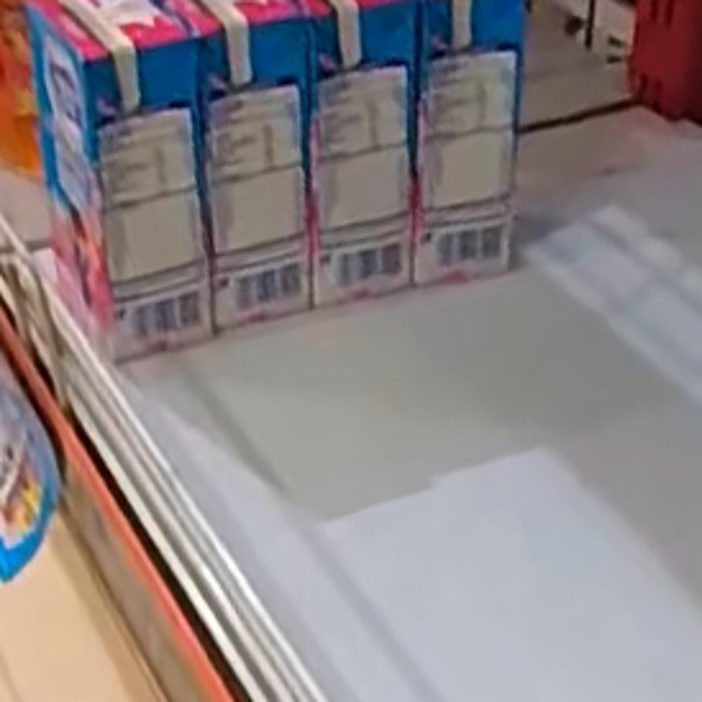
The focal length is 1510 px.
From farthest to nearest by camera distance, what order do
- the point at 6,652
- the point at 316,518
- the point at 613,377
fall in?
the point at 6,652 > the point at 613,377 > the point at 316,518

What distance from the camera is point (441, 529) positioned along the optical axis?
0.45 meters

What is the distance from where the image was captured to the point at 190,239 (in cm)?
49.6

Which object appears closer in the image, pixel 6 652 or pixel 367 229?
pixel 367 229

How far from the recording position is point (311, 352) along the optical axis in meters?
0.51

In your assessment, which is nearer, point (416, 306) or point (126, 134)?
point (126, 134)

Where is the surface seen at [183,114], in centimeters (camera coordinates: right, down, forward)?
(-5.3, -7.4, 47.0)

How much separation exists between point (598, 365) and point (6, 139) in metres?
0.28

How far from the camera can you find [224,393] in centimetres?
49.7

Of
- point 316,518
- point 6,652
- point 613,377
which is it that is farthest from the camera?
point 6,652

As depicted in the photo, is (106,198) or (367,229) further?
(367,229)

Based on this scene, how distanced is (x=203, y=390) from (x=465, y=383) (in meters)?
0.09

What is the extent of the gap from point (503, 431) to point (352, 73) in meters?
0.13

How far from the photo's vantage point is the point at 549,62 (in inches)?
28.57

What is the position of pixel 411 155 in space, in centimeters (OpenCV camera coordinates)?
(2.1, -6.7, 51.8)

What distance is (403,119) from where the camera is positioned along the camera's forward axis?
1.664 ft

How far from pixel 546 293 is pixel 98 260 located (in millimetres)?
161

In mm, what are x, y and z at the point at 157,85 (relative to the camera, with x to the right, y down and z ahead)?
(-59, -81, 458)

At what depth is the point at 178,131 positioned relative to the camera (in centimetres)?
47.2

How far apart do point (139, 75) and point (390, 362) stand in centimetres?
13.0

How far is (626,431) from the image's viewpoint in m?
0.47

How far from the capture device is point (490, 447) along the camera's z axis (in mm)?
471

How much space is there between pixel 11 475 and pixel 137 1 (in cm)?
17.5
